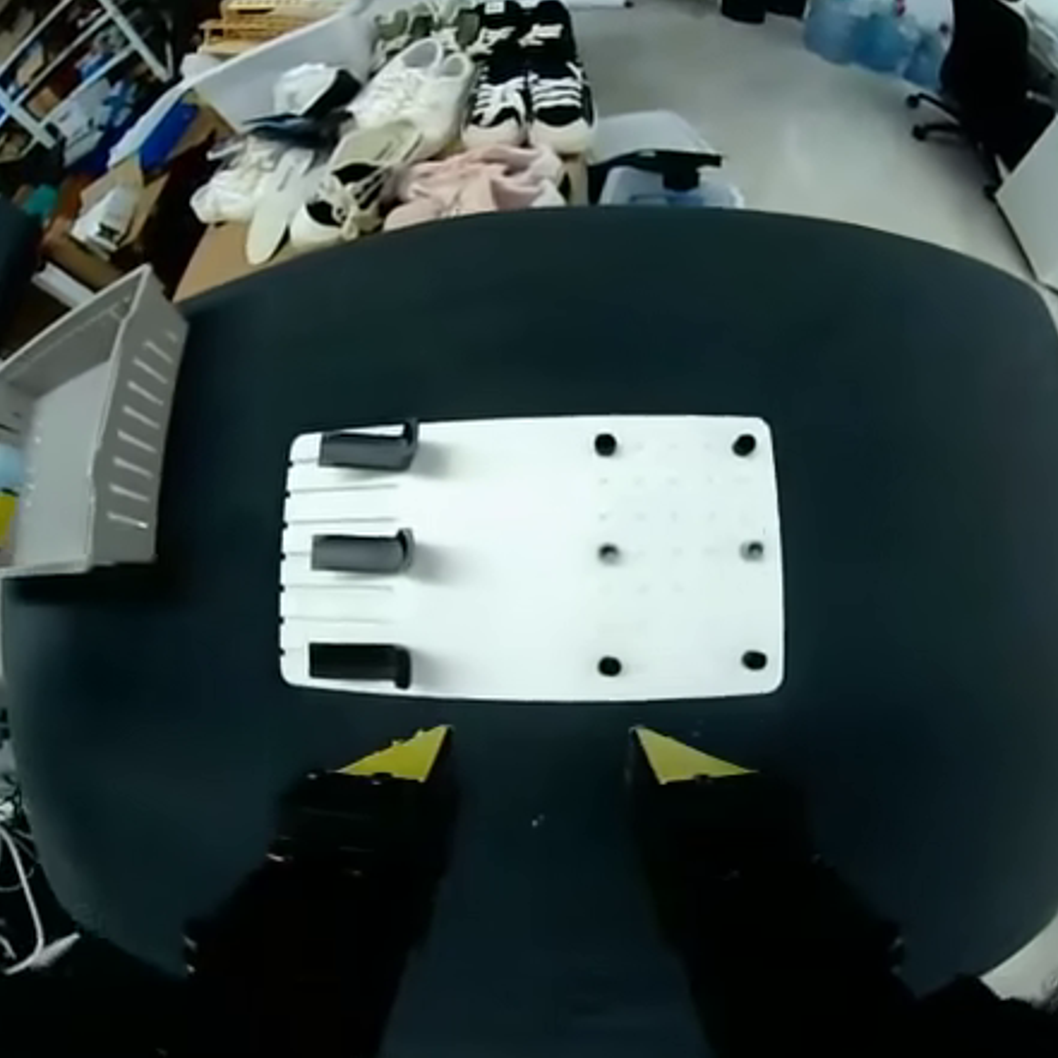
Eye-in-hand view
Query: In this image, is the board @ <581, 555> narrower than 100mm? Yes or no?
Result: No.
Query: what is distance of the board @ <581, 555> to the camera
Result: About 274mm.
